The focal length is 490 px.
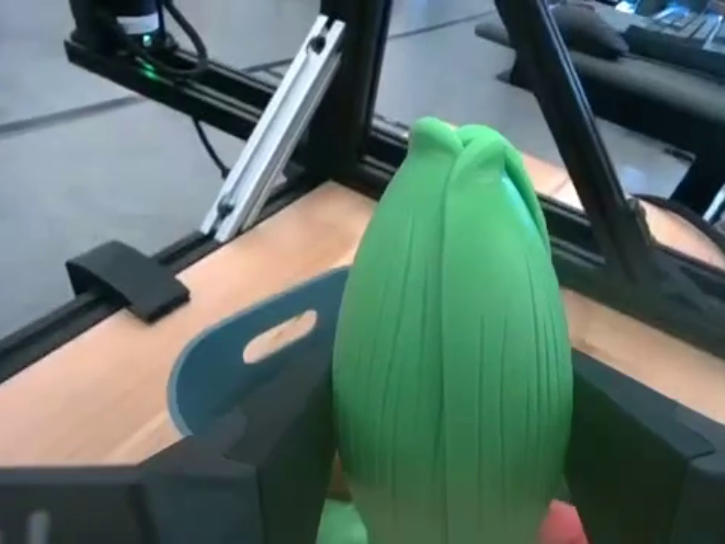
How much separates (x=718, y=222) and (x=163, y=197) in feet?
5.525

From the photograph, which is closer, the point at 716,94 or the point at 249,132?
the point at 249,132

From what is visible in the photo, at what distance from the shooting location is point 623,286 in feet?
0.963

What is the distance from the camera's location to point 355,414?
0.269 ft

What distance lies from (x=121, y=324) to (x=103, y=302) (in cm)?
1.7

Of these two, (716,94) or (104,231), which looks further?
(104,231)

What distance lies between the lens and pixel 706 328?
278mm

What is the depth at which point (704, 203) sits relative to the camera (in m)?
0.537

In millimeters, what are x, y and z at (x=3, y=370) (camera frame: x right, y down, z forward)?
(-145, 40, 207)

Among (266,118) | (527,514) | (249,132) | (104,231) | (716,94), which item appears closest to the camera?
(527,514)

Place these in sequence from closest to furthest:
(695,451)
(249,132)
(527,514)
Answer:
(695,451)
(527,514)
(249,132)

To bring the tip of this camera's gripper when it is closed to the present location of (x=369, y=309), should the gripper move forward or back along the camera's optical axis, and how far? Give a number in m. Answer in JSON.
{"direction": "back", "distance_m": 0.027}

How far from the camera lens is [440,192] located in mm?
80

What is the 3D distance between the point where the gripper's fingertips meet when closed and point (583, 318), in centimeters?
21.5

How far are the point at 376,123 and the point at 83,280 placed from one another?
0.236 meters

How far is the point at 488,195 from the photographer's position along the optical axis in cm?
7.9

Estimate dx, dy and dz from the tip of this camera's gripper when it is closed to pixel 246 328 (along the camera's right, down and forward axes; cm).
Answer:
(-5.7, 0.0, 6.0)

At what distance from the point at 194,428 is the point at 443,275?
96 millimetres

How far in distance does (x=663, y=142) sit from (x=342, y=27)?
429 mm

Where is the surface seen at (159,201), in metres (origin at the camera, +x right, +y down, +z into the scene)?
(-0.685, -0.238, 1.712)

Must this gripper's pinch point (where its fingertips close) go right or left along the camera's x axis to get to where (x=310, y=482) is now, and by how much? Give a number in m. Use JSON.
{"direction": "left", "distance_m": 0.027}

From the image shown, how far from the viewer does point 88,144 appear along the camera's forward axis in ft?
6.318

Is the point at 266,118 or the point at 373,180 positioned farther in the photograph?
the point at 373,180

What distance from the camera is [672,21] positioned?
648mm

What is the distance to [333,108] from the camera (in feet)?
1.087

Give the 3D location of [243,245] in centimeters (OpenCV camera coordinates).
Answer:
(-6.9, -1.5, 29.4)

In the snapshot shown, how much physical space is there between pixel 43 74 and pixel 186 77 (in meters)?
2.437
